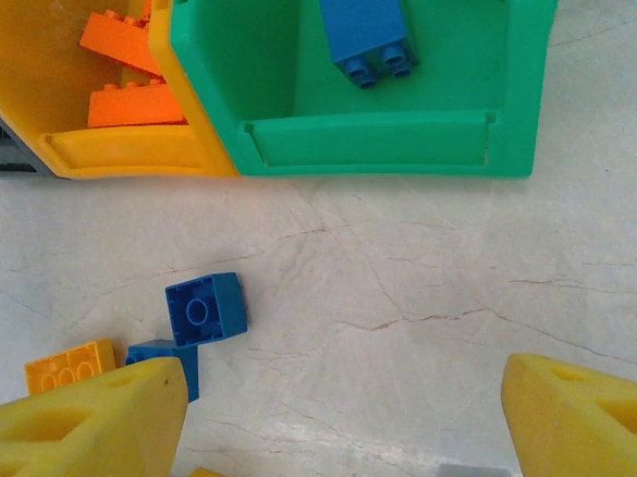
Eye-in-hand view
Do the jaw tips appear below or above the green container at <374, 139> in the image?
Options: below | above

below

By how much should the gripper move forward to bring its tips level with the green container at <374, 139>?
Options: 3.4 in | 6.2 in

3.4 in

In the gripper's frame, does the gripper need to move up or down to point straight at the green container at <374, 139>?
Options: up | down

up

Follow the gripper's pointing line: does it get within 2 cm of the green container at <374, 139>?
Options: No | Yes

No

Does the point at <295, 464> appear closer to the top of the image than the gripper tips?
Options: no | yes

no

